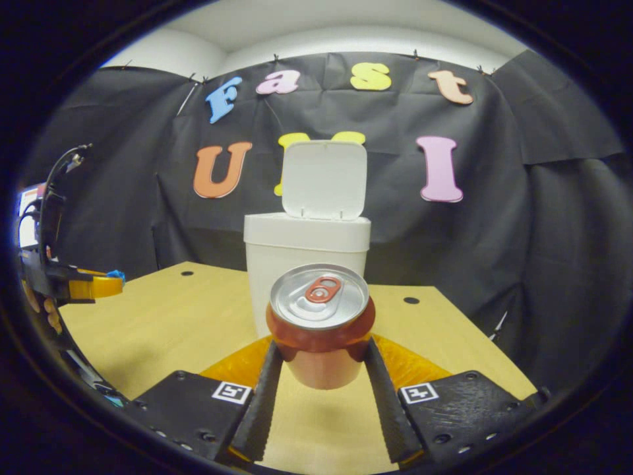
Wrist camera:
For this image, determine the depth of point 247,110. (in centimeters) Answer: roughly 80.6 cm
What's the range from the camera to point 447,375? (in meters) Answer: roughly 0.066 m
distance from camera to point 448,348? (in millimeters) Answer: roughly 326 mm
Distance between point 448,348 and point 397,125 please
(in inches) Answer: roughly 33.3 in
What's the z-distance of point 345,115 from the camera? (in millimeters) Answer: roughly 727 mm
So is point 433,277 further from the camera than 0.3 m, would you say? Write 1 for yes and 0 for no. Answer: 1
